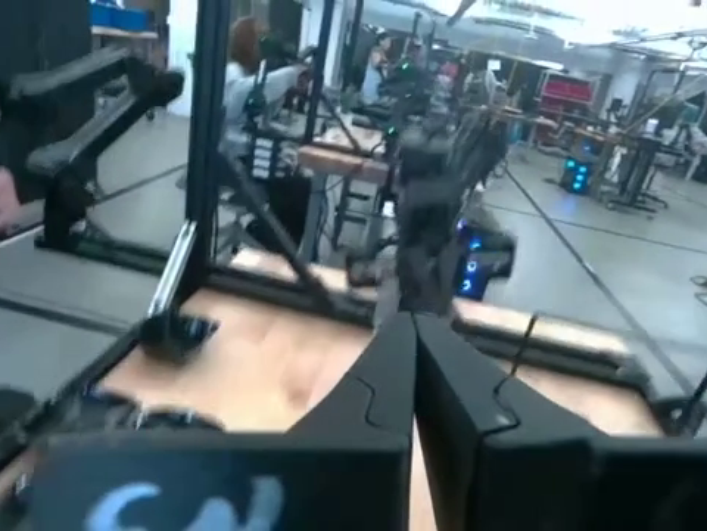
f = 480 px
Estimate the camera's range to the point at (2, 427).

40.1cm

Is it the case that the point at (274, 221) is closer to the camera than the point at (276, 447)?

nope

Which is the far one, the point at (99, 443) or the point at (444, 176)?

the point at (444, 176)

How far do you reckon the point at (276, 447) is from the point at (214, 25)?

65.1cm

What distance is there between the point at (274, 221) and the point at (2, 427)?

39.9cm

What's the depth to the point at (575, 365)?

67.4cm

